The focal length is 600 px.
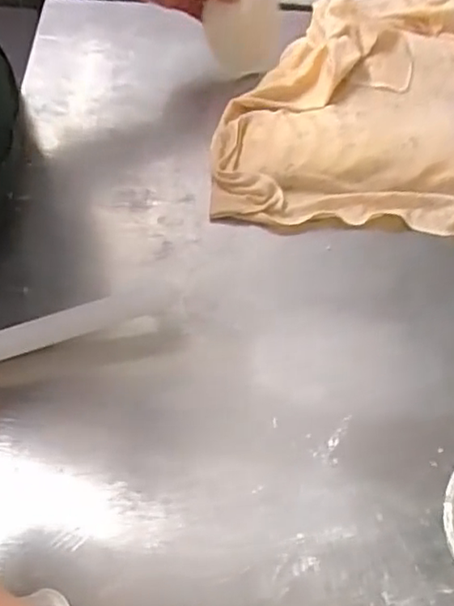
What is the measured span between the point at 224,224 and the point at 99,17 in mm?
357

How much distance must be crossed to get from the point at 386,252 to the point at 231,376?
0.219 meters

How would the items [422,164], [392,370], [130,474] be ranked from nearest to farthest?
[130,474]
[392,370]
[422,164]

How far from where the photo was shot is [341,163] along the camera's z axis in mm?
687

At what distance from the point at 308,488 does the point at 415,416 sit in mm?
132

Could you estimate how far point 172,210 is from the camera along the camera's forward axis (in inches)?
27.01

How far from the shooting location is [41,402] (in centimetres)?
58.0

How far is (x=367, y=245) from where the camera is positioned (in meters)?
0.660

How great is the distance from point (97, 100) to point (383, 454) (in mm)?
537

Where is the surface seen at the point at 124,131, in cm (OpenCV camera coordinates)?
(-12.2, -19.7, 76.7)

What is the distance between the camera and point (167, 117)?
77.1 centimetres

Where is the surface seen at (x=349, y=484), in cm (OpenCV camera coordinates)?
(11.0, 16.4, 52.3)

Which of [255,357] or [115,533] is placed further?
[255,357]

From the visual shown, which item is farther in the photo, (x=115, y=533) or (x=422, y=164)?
(x=422, y=164)

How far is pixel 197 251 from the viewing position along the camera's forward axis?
66.0 cm

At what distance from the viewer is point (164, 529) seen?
1.651 feet

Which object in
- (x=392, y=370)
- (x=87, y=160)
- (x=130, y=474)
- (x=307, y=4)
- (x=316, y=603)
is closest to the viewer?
(x=316, y=603)

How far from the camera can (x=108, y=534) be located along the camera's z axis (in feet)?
1.642

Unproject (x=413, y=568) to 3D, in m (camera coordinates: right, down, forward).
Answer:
(0.159, 0.225, 0.482)

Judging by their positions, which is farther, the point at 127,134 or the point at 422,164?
the point at 127,134

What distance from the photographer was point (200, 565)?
484 millimetres

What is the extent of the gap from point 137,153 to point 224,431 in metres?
0.389

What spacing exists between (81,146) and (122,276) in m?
0.218
